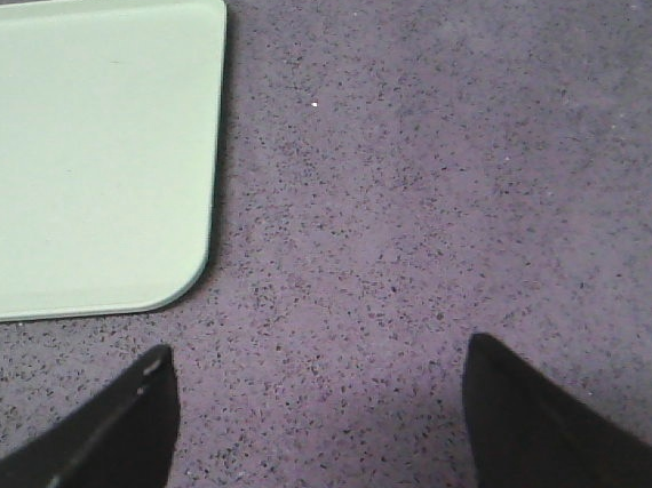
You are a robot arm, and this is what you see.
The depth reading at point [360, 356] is 282 mm.
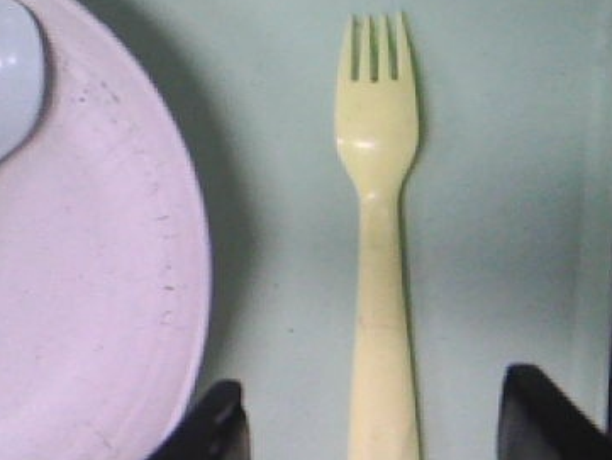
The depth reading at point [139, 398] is 258 mm.
